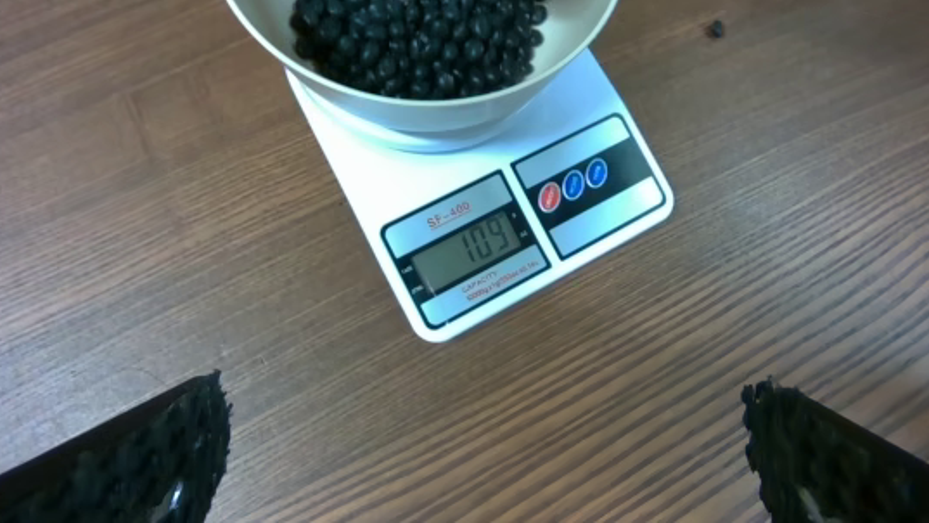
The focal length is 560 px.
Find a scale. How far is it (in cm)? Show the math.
Pixel: (493, 203)
Edges: (354, 213), (611, 85)
Span in the image = √((611 - 354)² + (213 - 85)²) = 287 px
True span ≈ 15.1 cm
Depth = focal length × true span / span in the image = 560 × 15.1 / 287 = 29.5 cm
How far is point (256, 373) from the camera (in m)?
0.266
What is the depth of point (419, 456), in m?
0.265
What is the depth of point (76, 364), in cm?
25.8
